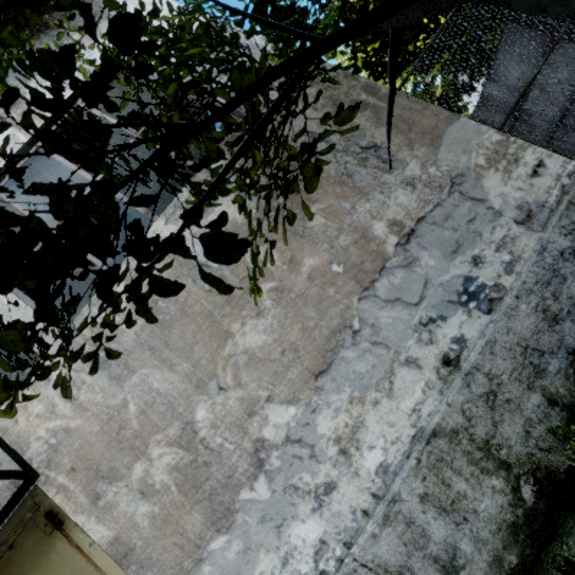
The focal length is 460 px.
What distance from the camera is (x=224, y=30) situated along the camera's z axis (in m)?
4.70

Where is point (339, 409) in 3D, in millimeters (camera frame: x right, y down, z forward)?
(533, 1270, 4764)

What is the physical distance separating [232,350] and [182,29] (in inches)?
134

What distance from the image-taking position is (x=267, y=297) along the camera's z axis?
533cm

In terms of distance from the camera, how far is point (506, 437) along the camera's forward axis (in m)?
4.48

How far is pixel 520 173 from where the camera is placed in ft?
18.2

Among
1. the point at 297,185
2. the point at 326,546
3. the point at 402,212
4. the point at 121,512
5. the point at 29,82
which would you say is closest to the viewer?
the point at 297,185

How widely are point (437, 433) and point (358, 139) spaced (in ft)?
12.1

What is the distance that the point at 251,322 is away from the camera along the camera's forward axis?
5.24 meters

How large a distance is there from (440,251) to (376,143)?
167cm

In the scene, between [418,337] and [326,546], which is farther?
[418,337]

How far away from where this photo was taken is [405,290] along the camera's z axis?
5166 millimetres

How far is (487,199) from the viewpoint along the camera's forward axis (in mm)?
5466

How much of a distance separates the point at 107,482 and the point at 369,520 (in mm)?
2724

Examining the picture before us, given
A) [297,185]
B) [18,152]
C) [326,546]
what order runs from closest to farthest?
1. [297,185]
2. [326,546]
3. [18,152]

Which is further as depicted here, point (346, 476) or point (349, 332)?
point (349, 332)

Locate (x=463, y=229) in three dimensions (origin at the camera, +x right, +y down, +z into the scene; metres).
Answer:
(2.00, -0.65, 5.36)

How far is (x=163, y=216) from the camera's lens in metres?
5.94

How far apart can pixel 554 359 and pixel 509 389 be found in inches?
21.8

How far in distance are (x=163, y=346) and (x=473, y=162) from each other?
14.1 feet

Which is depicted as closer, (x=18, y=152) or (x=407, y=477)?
(x=407, y=477)

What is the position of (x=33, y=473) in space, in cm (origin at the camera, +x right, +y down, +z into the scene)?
(-273, 200, 480)

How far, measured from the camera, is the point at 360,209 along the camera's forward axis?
562cm
